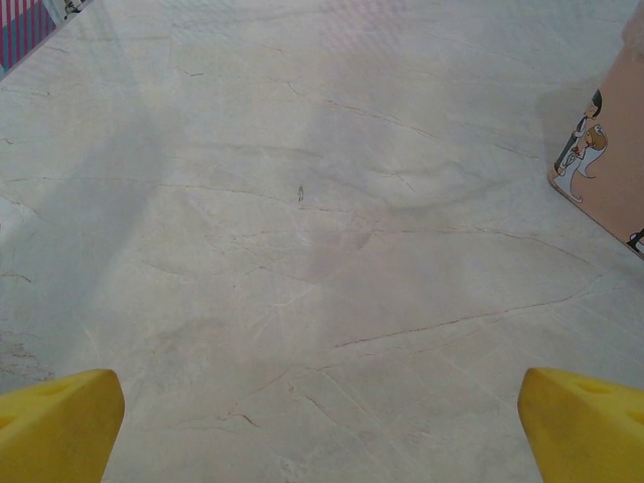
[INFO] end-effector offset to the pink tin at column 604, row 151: 122 mm to the right, 34 mm up, 99 mm forward.
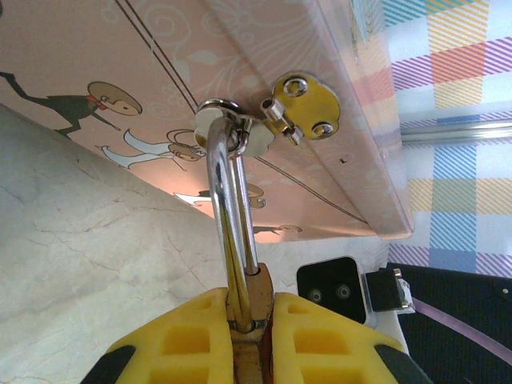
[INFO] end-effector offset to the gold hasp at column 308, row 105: 11 mm to the right, 60 mm up, 1 mm back.
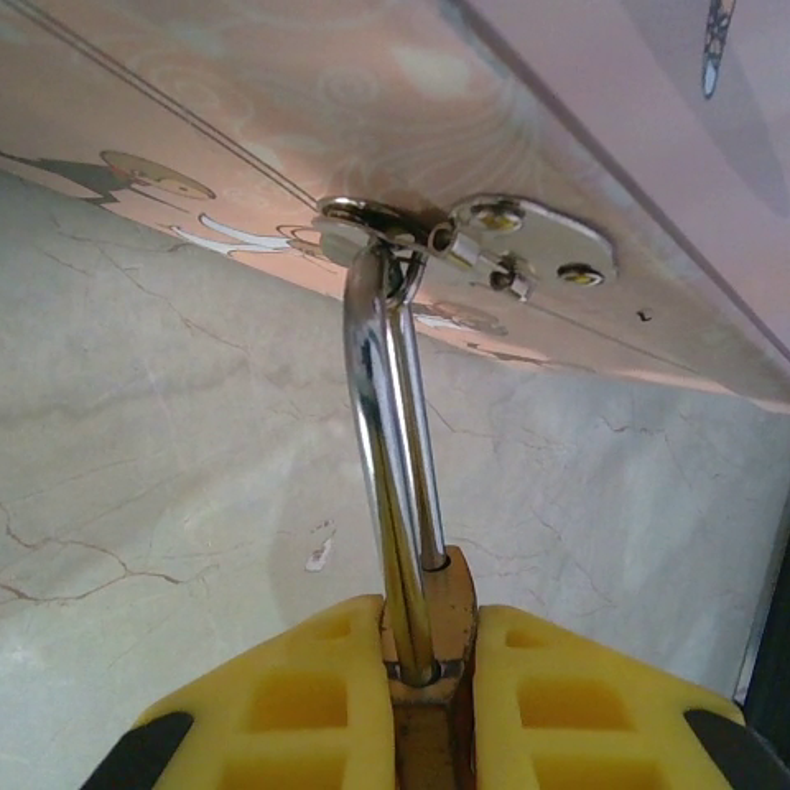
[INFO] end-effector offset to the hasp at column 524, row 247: 9 mm to the right, 56 mm up, 3 mm forward.
